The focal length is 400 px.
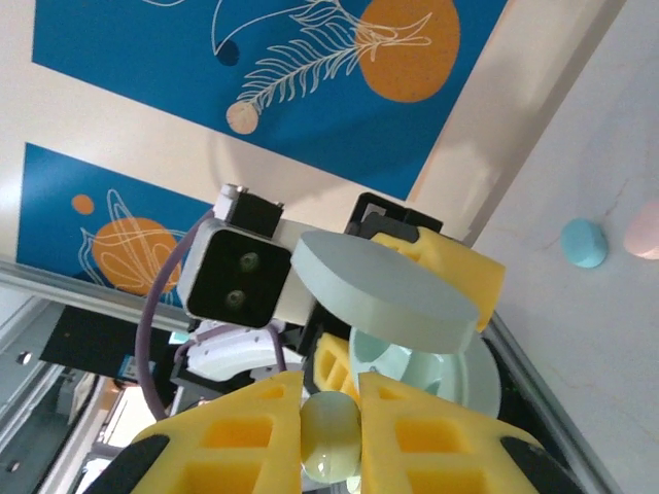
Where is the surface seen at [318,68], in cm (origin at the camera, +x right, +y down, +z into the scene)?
(-1.1, -26.8, 60.9)

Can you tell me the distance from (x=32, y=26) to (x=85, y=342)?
59.0cm

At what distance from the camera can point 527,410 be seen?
474mm

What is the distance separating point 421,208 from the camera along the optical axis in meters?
0.723

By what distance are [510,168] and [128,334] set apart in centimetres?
83.5

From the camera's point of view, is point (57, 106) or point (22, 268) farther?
point (22, 268)

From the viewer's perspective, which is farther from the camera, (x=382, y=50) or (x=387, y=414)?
(x=382, y=50)

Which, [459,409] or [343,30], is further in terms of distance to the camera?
[343,30]

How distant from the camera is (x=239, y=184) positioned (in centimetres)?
68.5

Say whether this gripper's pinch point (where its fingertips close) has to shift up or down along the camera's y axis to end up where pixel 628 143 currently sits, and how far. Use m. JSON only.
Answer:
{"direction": "up", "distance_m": 0.152}

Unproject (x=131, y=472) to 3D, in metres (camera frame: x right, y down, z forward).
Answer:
(-0.026, 0.031, 0.054)

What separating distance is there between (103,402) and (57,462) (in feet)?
2.428

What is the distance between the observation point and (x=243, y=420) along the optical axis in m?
0.070

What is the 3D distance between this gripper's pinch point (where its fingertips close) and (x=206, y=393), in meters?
0.415

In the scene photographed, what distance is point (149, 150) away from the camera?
65.1 cm

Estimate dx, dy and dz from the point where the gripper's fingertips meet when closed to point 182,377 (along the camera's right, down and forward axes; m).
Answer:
(-0.163, 0.114, 0.359)

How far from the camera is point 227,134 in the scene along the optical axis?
647 millimetres

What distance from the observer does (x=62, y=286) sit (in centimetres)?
73.4

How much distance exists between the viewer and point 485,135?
66.9 cm

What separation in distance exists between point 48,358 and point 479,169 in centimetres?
91.6

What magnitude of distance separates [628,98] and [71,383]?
6378 mm

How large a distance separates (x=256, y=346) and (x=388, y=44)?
1.563ft

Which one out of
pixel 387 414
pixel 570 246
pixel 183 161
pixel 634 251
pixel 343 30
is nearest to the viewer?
pixel 387 414

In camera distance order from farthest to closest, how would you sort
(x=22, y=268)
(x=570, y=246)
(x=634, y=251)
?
(x=22, y=268), (x=570, y=246), (x=634, y=251)

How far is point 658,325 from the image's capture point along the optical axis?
1.213 ft

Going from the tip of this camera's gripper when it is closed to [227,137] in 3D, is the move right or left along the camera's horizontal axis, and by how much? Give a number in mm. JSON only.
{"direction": "left", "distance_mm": 161}

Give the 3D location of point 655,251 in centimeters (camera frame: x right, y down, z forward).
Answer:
(31.3, 0.6, 37.9)
